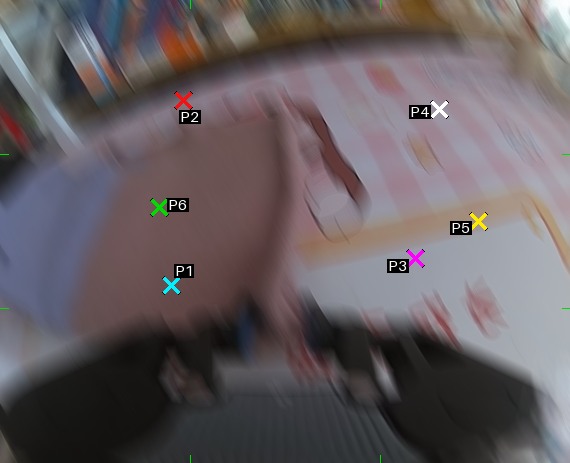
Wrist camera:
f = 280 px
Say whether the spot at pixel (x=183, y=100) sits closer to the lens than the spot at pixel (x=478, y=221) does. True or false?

false

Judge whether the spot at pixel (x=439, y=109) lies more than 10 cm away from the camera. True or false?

true

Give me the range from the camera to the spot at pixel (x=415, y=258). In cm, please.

roughly 17.4 cm

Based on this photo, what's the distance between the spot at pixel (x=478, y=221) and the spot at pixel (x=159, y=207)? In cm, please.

roughly 24.7 cm

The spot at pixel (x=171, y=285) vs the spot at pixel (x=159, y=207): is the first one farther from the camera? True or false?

false

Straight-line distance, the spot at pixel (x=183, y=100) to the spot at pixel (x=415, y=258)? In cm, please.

roughly 37.1 cm

